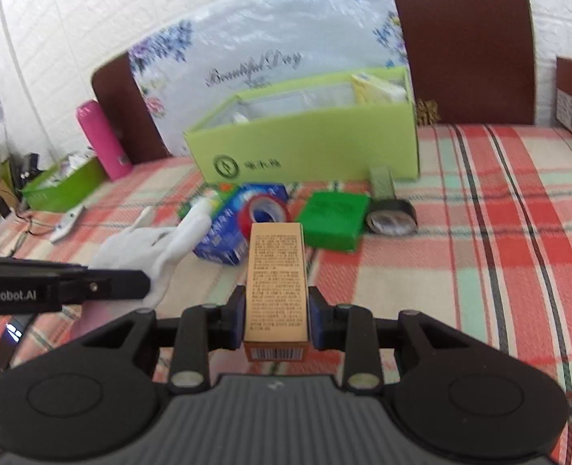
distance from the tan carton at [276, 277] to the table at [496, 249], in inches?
7.6 inches

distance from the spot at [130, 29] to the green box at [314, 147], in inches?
18.9 inches

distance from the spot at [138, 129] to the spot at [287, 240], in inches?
22.7 inches

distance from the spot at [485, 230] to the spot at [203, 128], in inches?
14.4 inches

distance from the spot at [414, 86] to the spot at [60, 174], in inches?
34.1 inches

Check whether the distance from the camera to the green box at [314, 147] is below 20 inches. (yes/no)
yes

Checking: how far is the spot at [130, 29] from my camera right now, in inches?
17.3 inches

